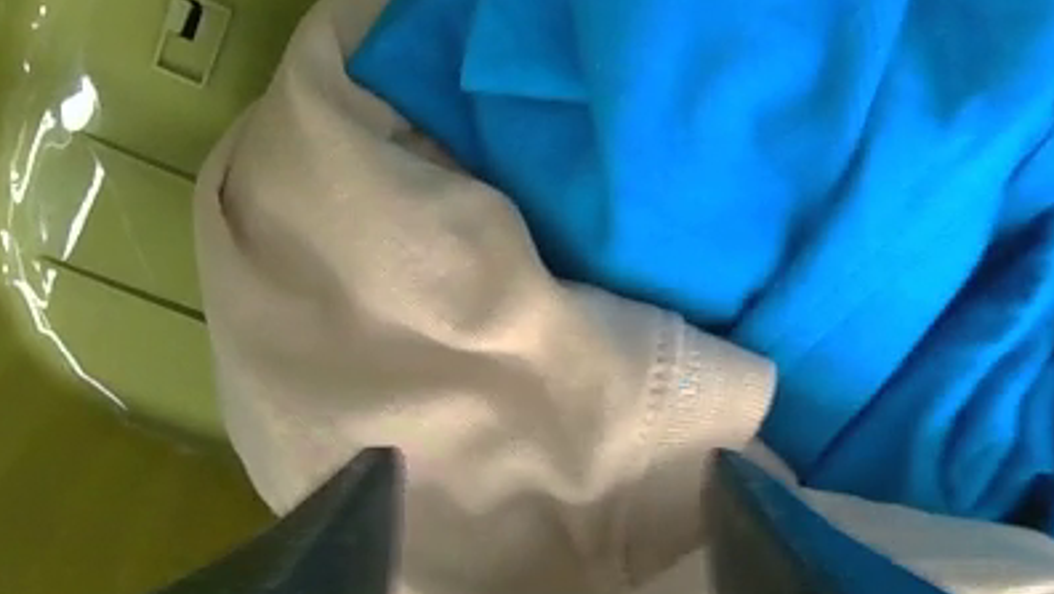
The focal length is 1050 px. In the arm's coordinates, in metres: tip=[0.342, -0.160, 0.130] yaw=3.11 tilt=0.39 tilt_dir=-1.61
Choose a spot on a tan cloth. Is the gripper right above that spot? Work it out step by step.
Tan cloth: at (387, 310)
Going straight down, the gripper lands at: (550, 405)
Gap right in the image ≈ -0.026 m
Gap up in the image ≈ 0.011 m
Image right, in the arm's axes = (cos(yaw), sin(yaw)) = (cos(3.11), sin(3.11)) = (-1.000, 0.032)
Image up, in the arm's axes = (-sin(yaw), cos(yaw)) = (-0.032, -1.000)
Move = gap right · image right + gap up · image up = -0.026 · (-1.000, 0.032) + 0.011 · (-0.032, -1.000) = (0.026, -0.012) m
Goal = tip + move = (0.342, -0.160) + (0.026, -0.012) = (0.368, -0.172) m
Distance to move = √(0.026² + (-0.012)²) = 0.029 m
Lined up (within 0.02 m)? 0.029 ≥ 0.02, so no
